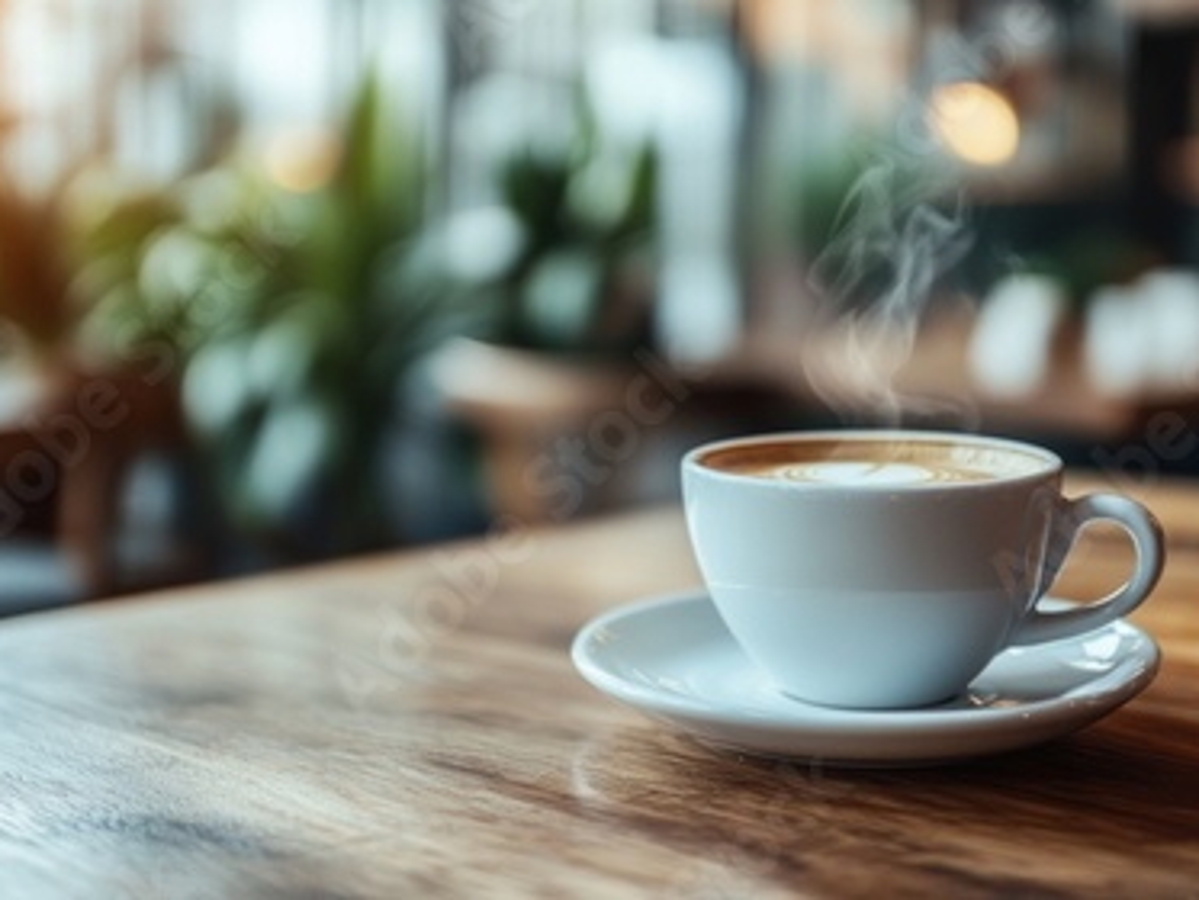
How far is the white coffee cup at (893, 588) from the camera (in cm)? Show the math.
Edge pixels: (693, 552), (1166, 552)
Real size: about 14.5 cm
Apparent size = 1166 - 693 = 473 px
Focal length: about 1730 px
Depth = focal length * real size / apparent size = 1730 * 14.5 / 473 = 53.0 cm
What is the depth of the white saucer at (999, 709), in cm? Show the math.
Edge pixels: (571, 643), (1148, 684)
Real size: about 18.5 cm
Apparent size = sqrt((1148 - 571)^2 + (684 - 643)^2) = 578 px
Depth = focal length * real size / apparent size = 1730 * 18.5 / 578 = 55.4 cm
